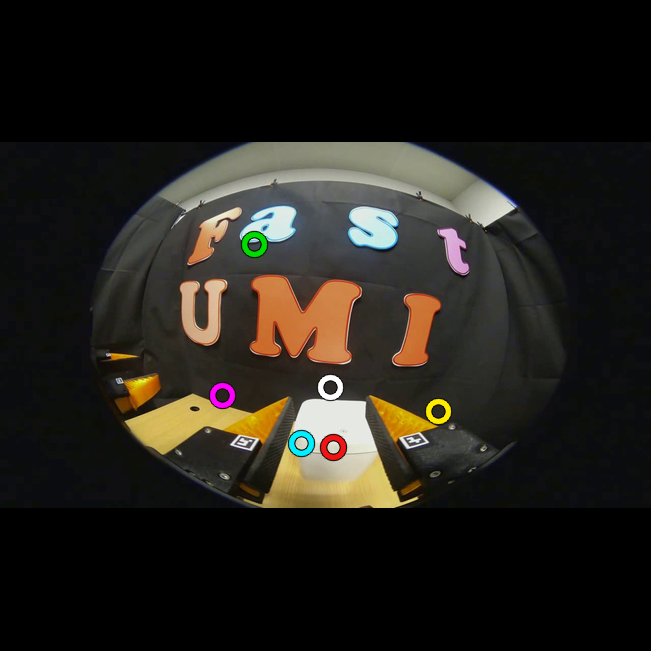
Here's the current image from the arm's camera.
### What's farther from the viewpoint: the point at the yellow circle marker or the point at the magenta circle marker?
the point at the magenta circle marker

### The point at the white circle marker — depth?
about 54.4 cm

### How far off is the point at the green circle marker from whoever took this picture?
about 45.9 cm

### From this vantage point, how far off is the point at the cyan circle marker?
about 22.2 cm

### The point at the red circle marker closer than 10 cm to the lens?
no

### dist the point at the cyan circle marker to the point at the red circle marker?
about 5.7 cm

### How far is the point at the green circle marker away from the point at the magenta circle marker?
about 73.9 cm

